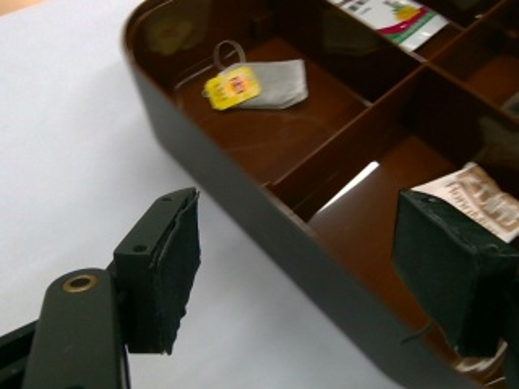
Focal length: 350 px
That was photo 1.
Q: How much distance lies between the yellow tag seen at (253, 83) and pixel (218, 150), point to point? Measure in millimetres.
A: approx. 103 mm
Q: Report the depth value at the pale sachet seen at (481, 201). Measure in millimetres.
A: approx. 187 mm
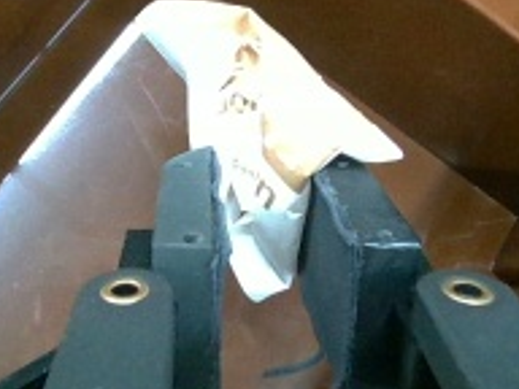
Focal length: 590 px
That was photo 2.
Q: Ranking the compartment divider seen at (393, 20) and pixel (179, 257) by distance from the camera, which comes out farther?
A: the compartment divider seen at (393, 20)
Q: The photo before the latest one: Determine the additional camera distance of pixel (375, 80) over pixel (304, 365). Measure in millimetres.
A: approx. 58 mm
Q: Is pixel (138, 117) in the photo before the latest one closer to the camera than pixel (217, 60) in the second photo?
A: no
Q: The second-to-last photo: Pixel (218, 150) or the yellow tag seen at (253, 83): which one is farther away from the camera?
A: the yellow tag seen at (253, 83)
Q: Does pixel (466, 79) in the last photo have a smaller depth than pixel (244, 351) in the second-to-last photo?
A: yes
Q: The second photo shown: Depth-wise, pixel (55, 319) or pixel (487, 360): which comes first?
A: pixel (487, 360)
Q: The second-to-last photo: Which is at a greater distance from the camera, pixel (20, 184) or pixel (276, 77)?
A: pixel (276, 77)
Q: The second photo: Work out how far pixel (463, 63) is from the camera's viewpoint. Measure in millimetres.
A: approx. 115 mm
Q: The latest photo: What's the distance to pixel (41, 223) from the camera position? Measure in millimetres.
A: approx. 124 mm
